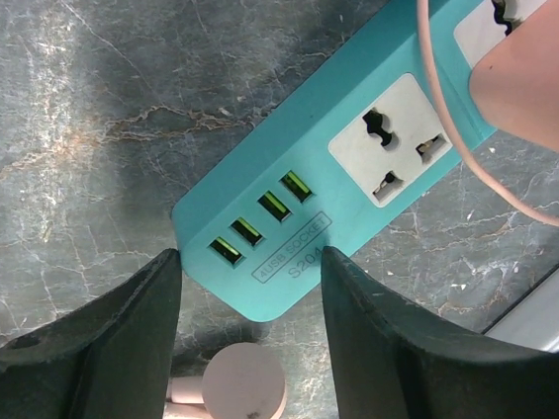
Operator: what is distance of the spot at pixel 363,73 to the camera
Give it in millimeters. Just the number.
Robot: 128
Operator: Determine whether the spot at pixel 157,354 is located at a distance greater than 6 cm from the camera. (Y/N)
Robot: Y.
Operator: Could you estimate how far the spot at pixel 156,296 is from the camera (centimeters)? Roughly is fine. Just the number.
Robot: 11
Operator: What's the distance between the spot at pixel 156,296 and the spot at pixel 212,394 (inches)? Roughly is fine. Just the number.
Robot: 4
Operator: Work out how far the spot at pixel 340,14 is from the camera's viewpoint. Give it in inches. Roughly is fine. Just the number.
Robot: 6
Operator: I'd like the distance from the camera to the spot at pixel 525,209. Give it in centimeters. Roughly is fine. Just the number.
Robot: 15
